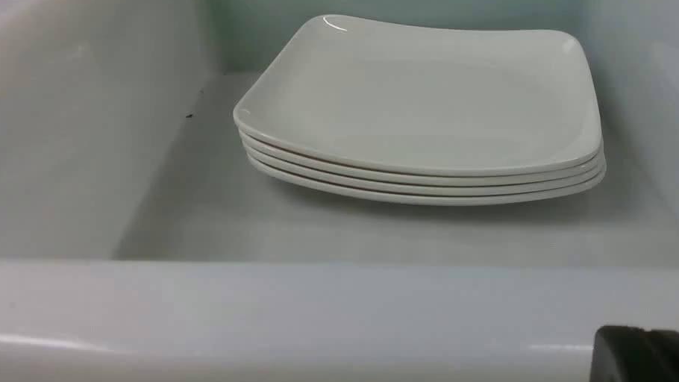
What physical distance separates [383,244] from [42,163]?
18.6 centimetres

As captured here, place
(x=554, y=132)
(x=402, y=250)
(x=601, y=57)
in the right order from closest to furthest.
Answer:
(x=402, y=250) < (x=554, y=132) < (x=601, y=57)

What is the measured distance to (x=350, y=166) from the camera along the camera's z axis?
1.308ft

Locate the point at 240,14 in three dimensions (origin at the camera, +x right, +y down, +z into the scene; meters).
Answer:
(-0.088, -0.158, 0.616)

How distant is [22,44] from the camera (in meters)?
0.327

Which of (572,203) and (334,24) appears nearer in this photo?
(572,203)

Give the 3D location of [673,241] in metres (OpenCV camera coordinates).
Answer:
(0.201, 0.030, 0.394)

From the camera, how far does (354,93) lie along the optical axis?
510 millimetres

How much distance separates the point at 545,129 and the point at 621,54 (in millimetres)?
122

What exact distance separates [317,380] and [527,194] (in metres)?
0.275

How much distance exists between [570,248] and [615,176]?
3.94 inches

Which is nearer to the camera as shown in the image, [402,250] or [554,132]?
[402,250]

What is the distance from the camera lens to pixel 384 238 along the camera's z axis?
406 millimetres

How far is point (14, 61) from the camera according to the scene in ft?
1.052

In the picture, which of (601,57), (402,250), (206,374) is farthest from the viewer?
(601,57)

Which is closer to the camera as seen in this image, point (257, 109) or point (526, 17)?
point (257, 109)

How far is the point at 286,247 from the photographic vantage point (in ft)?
1.317

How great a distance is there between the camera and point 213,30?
0.617 m

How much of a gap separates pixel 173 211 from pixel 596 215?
268 millimetres

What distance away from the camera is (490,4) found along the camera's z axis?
23.41 inches

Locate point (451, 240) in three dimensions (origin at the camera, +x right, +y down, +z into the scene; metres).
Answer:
(0.068, 0.030, 0.402)

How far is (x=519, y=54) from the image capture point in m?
0.548

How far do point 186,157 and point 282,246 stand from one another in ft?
0.430
